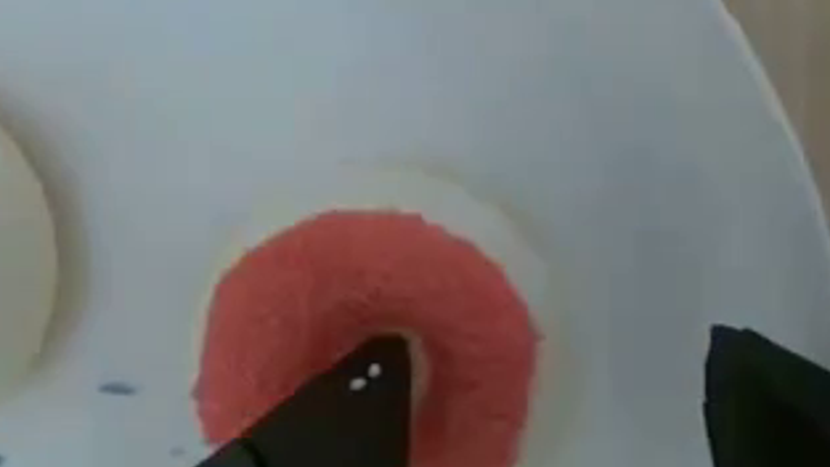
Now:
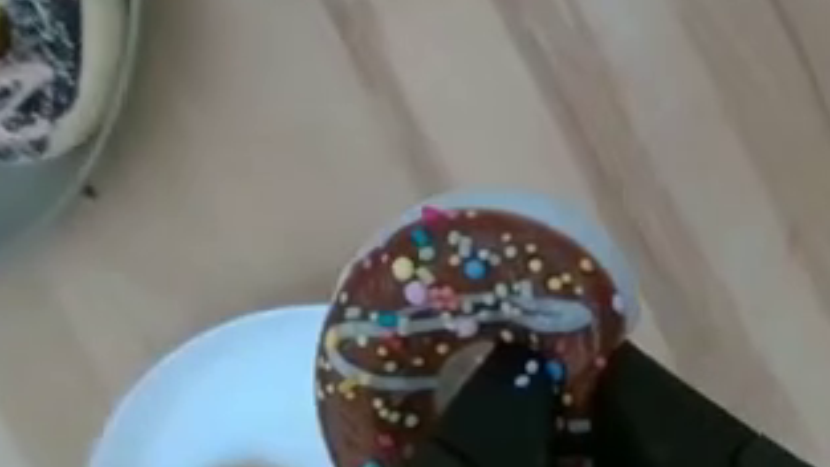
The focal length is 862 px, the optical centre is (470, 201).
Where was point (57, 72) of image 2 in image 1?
out of view
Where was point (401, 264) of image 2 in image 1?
moved
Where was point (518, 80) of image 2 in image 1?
out of view
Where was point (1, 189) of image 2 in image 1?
out of view
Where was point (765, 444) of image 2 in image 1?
on the gripper
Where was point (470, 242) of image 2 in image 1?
moved
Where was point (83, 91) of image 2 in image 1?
out of view
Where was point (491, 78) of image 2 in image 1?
out of view
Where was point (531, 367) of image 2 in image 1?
on the gripper
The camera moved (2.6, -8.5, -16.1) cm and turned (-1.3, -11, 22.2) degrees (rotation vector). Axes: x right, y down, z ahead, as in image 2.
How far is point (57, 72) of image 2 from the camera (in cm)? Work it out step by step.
Same point in image 1: out of view, so can't triangulate
Depth ≈ 25.8 cm
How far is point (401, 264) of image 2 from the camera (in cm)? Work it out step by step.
Same point in image 1: it moved, so can't triangulate
Depth ≈ 9.9 cm
